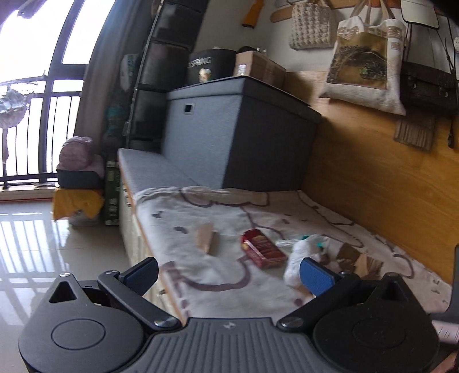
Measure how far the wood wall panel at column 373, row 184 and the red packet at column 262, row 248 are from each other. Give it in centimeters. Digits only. 48.6
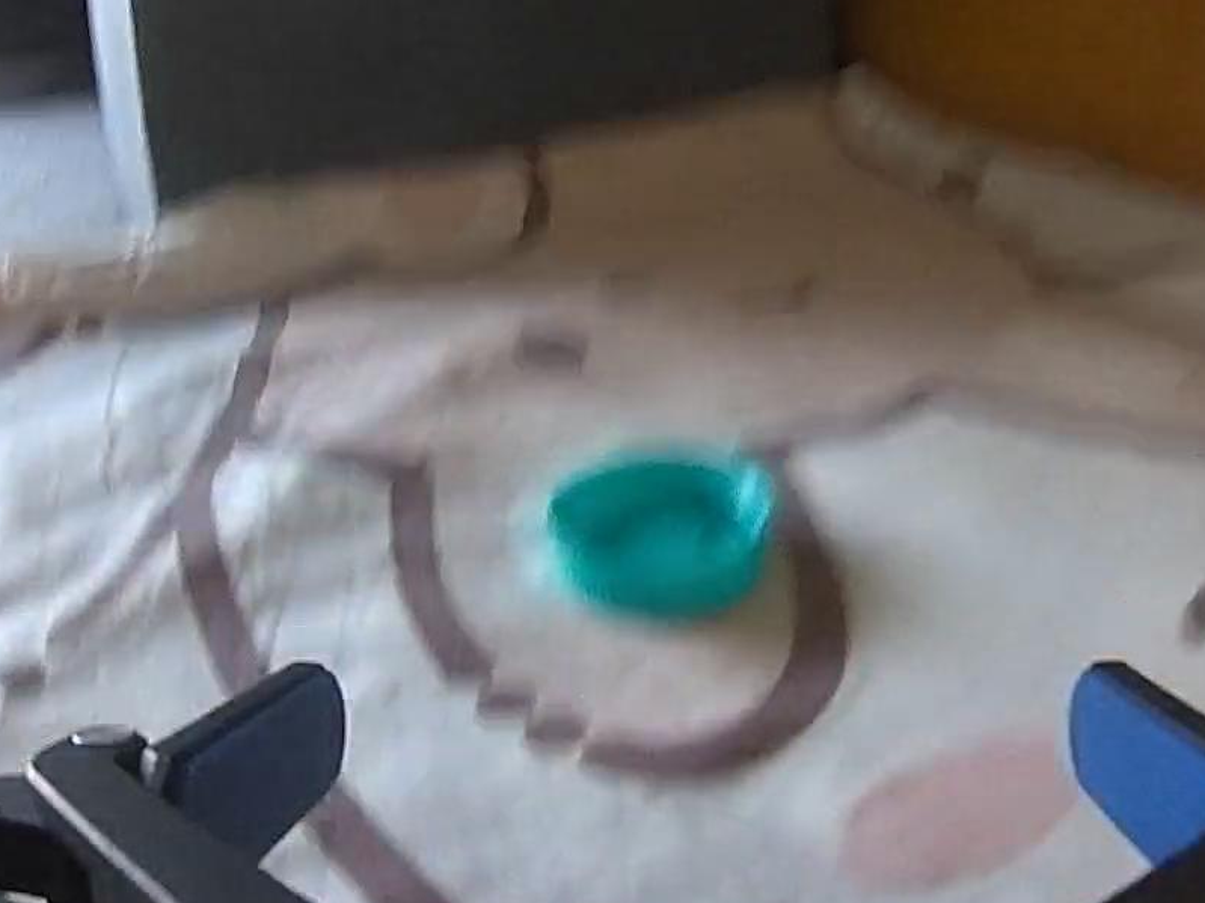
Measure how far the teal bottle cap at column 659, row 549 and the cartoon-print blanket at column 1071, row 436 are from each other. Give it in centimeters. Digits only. 12.7
